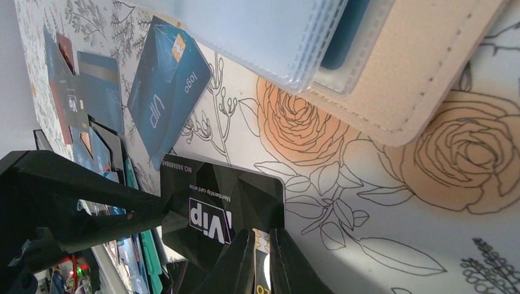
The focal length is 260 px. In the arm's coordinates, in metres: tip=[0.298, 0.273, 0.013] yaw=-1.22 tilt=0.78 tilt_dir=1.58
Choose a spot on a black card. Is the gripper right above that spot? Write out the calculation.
Black card: pixel (226, 198)
Going straight down, the gripper lands at: (271, 239)
Gap right in the picture ~ -0.026 m
Gap up in the picture ~ 0.010 m
Picture right, in the arm's axes = (cos(yaw), sin(yaw)) = (cos(-1.22), sin(-1.22)) = (0.344, -0.939)
Picture up, in the arm's axes = (-sin(yaw), cos(yaw)) = (0.939, 0.344)
Move = gap right * picture right + gap up * picture up = -0.026 * (0.344, -0.939) + 0.010 * (0.939, 0.344) = (0.000, 0.028) m
Target = tip + move = (0.298, 0.273) + (0.000, 0.028) = (0.298, 0.301) m
Length of the move = sqrt(0.000**2 + 0.028**2) = 0.028 m
Lined up (within 0.02 m)? 0.028 >= 0.02, so no
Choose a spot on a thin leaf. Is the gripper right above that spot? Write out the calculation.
Thin leaf: pixel (394, 254)
Going straight down, the gripper lands at: (271, 239)
Gap right in the picture ~ 0.040 m
Gap up in the picture ~ 0.011 m, after correcting for the viewing angle (in raw pixels, the point is below the landing spot)
Picture right, in the arm's axes = (cos(yaw), sin(yaw)) = (cos(-1.22), sin(-1.22)) = (0.344, -0.939)
Picture up, in the arm's axes = (-sin(yaw), cos(yaw)) = (0.939, 0.344)
Move = gap right * picture right + gap up * picture up = 0.040 * (0.344, -0.939) + 0.011 * (0.939, 0.344) = (0.024, -0.034) m
Target = tip + move = (0.298, 0.273) + (0.024, -0.034) = (0.322, 0.239) m
Length of the move = sqrt(0.024**2 + (-0.034)**2) = 0.042 m
Lined up (within 0.02 m)? 0.042 >= 0.02, so no
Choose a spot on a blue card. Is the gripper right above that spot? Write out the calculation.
Blue card: pixel (174, 73)
Going straight down, the gripper lands at: (271, 239)
Gap right in the picture ~ -0.063 m
Gap up in the picture ~ 0.064 m
Picture right, in the arm's axes = (cos(yaw), sin(yaw)) = (cos(-1.22), sin(-1.22)) = (0.344, -0.939)
Picture up, in the arm's axes = (-sin(yaw), cos(yaw)) = (0.939, 0.344)
Move = gap right * picture right + gap up * picture up = -0.063 * (0.344, -0.939) + 0.064 * (0.939, 0.344) = (0.038, 0.081) m
Target = tip + move = (0.298, 0.273) + (0.038, 0.081) = (0.336, 0.354) m
Length of the move = sqrt(0.038**2 + 0.081**2) = 0.089 m
Lined up (within 0.02 m)? 0.089 >= 0.02, so no
